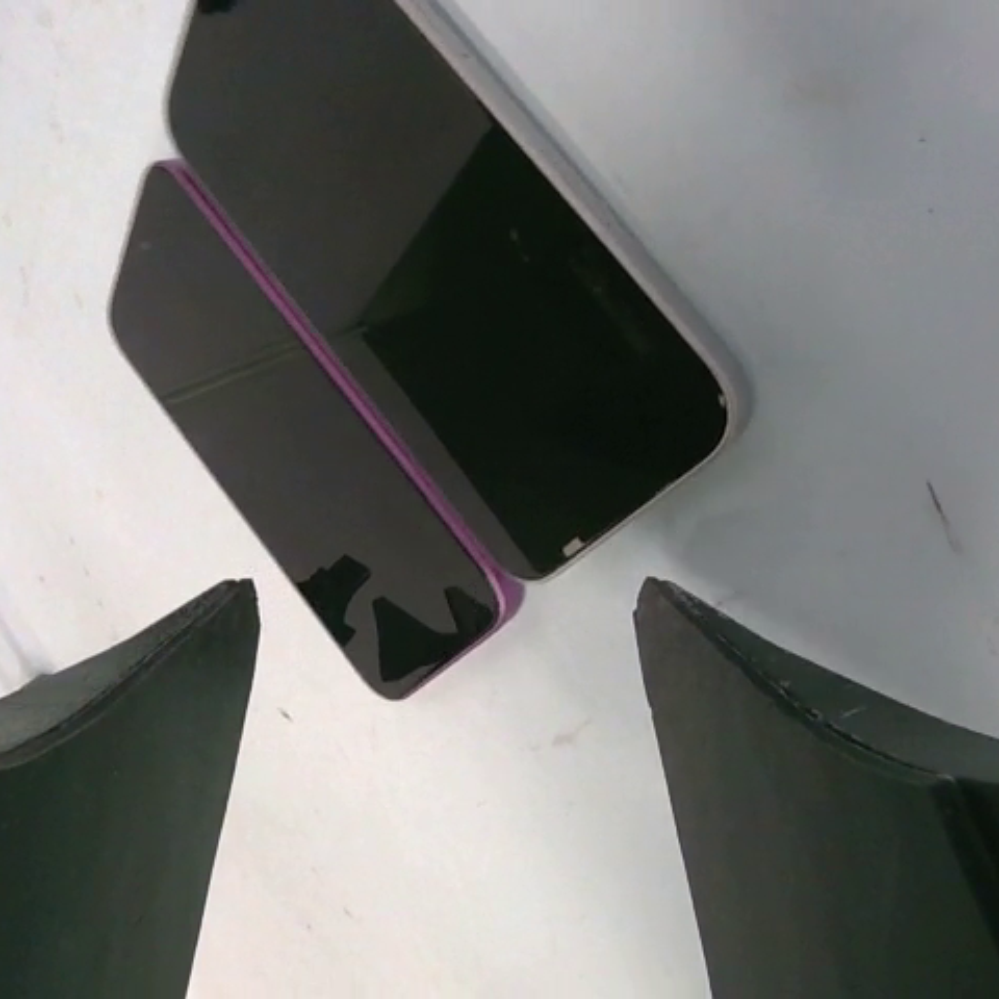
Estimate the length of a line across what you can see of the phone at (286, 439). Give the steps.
True size: about 14.4 cm
Endpoints: (128, 240), (459, 655)
Size in the image = sqrt((459 - 128)^2 + (655 - 240)^2) = 531 px
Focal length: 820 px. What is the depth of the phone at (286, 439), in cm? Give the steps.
Depth = focal length * true size / size in the image = 820 * 14.4 / 531 = 22.2 cm
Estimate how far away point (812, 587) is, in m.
0.142
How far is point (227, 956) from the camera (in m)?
0.416
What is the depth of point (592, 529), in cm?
15.9
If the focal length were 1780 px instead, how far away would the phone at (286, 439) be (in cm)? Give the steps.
Depth = focal length * true size / size in the image = 1780 * 14.4 / 531 = 48.3 cm
